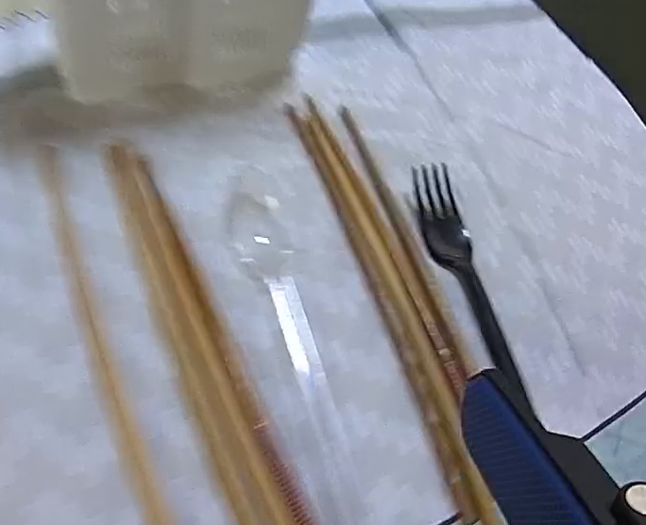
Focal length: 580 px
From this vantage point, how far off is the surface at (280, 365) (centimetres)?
about 23.8 centimetres
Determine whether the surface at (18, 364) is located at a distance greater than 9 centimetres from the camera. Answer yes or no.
yes
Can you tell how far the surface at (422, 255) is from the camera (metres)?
about 0.282 metres
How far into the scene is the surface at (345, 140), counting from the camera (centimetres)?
about 30.8 centimetres
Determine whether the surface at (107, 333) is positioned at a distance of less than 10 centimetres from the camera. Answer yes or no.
no
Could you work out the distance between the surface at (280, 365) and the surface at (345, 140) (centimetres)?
about 13.2 centimetres
